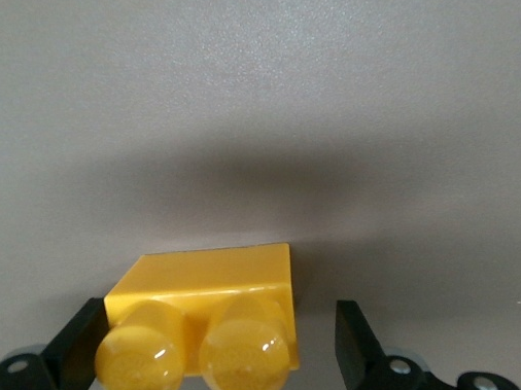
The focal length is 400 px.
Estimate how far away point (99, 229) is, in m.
0.165
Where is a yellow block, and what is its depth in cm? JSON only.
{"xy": [208, 314], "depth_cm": 13.1}
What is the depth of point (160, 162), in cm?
16.0
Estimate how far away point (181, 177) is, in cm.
16.0
